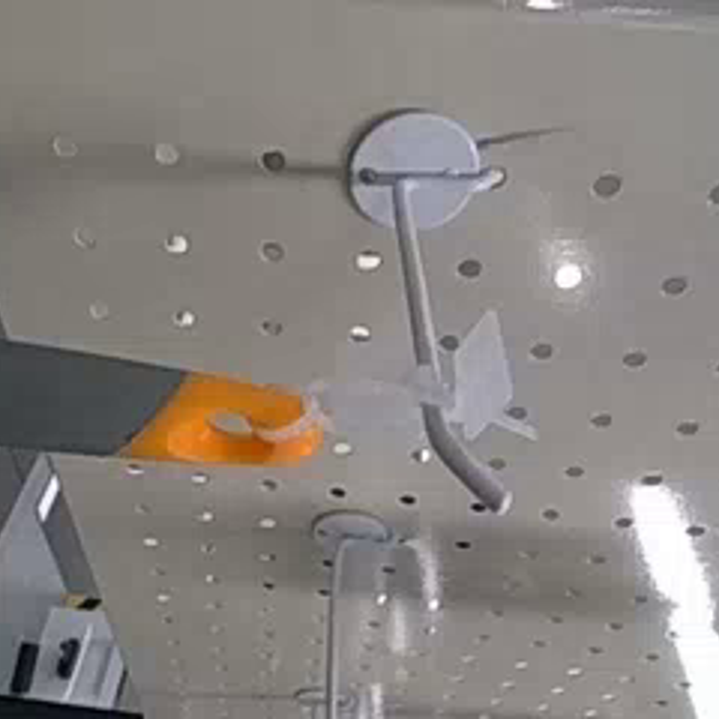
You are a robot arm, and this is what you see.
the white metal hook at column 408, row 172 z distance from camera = 169 millimetres.
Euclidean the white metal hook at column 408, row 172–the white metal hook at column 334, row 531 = 173 millimetres.
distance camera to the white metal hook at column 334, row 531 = 290 millimetres.
